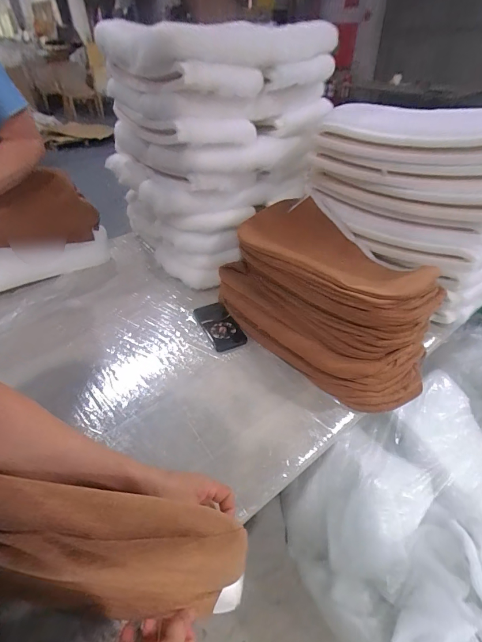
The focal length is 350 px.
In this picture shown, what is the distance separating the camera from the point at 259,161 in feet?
2.842

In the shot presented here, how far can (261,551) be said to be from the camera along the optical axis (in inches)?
45.78

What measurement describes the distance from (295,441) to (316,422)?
61 mm

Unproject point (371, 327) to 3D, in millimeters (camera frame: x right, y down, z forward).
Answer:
(236, 12, 639)

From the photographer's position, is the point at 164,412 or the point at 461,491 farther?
the point at 461,491

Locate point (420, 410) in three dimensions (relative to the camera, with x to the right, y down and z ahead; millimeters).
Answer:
(466, 232, 921)

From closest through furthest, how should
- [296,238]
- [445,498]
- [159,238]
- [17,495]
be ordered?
[17,495]
[296,238]
[445,498]
[159,238]

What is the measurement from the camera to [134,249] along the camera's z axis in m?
1.170

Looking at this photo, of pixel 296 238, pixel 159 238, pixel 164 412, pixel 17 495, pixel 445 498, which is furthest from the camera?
pixel 159 238

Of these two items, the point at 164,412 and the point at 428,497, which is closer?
the point at 164,412

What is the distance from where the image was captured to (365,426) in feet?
3.148

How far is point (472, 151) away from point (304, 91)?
1.290 ft

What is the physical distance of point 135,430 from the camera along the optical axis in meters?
0.646

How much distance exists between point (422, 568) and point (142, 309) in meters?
0.884

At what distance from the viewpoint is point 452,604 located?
698mm

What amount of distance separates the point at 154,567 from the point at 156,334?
563 mm

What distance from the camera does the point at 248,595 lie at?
1.084m

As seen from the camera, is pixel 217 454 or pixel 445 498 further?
pixel 445 498

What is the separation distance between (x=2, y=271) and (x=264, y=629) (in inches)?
48.38

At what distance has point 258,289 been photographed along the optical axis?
2.680 ft

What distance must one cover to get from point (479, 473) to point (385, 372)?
484 millimetres

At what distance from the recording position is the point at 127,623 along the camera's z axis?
44.1cm

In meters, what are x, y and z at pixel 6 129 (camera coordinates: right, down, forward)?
(-0.546, -0.446, 0.823)
